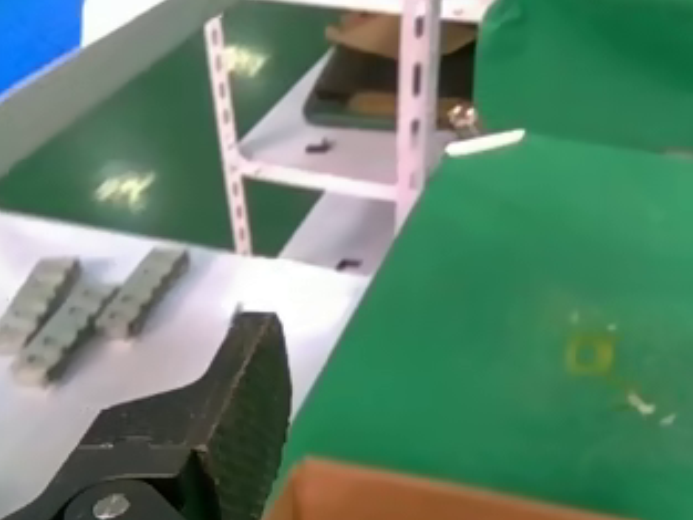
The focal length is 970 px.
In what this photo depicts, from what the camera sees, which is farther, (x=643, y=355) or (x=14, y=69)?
(x=643, y=355)

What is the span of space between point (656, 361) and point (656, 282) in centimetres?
8.1

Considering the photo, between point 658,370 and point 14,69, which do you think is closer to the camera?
point 14,69

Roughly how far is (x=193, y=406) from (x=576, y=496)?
1.349 ft

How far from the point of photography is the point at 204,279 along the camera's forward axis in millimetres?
882

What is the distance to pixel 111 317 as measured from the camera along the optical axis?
0.829 meters

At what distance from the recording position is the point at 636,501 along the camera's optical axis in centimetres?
49.4

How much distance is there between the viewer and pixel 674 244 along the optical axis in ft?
2.220

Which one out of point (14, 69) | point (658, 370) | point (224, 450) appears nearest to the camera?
point (224, 450)

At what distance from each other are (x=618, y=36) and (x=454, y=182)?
21.03 inches

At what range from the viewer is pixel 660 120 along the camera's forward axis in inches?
47.15

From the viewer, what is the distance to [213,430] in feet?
0.408

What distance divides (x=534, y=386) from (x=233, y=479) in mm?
459

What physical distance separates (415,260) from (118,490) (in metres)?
0.564

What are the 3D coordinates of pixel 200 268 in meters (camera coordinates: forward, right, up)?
(0.893, -0.124, -0.008)

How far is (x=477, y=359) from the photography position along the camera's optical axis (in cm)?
58.9

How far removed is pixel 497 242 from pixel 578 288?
0.075 metres

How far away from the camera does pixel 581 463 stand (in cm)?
51.7

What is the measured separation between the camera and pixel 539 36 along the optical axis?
3.947ft

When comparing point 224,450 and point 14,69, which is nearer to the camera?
point 224,450

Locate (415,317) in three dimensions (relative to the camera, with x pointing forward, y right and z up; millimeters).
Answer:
(625, 46, -37)

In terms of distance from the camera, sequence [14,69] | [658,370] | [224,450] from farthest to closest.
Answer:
[658,370], [14,69], [224,450]

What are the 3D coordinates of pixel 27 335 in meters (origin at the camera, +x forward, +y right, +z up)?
(0.815, -0.245, -0.060)
